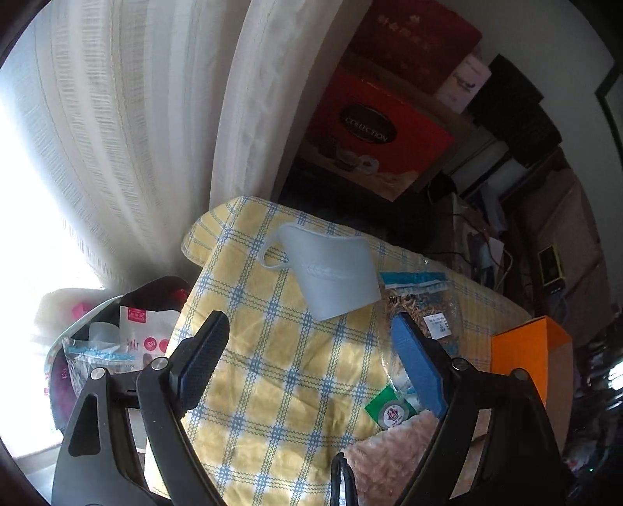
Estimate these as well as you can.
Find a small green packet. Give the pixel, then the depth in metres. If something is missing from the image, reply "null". column 389, row 411, 0.163 m
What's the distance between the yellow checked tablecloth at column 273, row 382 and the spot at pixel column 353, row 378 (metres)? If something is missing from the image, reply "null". 0.066
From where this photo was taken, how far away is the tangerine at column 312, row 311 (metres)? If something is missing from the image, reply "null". null
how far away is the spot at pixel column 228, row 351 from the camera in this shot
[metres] 0.154
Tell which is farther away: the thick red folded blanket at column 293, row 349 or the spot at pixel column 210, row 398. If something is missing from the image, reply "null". null
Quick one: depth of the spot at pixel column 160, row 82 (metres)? 0.116
